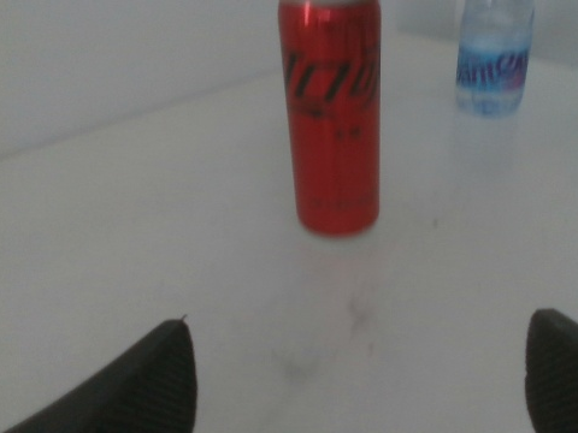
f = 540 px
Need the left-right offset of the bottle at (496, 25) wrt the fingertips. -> Probably 12.8 cm right.
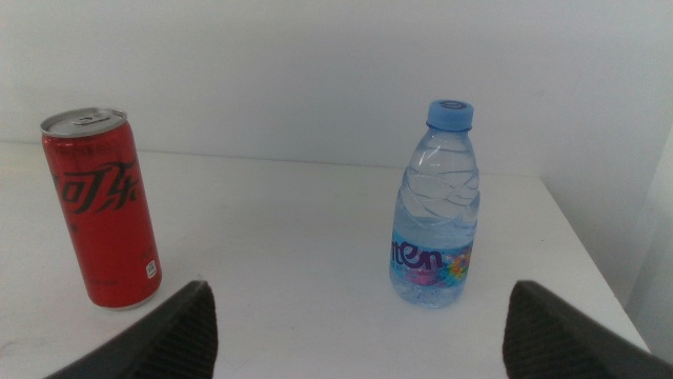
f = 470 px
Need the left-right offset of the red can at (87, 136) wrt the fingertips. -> Probably 16.6 cm left.
